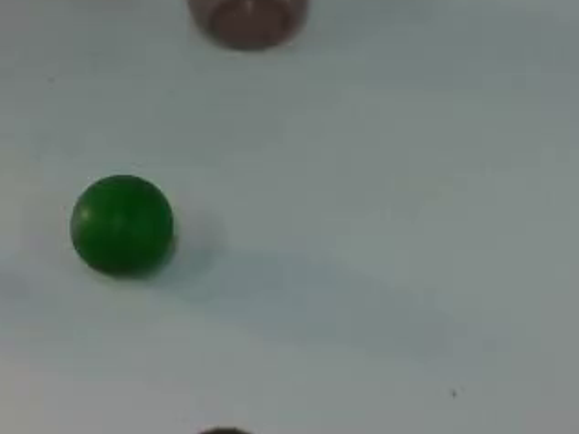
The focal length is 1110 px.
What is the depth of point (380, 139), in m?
0.540
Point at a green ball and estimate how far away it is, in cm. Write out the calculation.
Location: (121, 217)
Endpoints: (70, 226), (172, 226)
Apparent size = 172 - 70 = 102 px
True size ≈ 4.3 cm
Distance = focal length · true size / apparent size = 1110 · 4.3 / 102 = 46.8 cm
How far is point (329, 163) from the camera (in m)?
0.532
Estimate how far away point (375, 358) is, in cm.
46.0
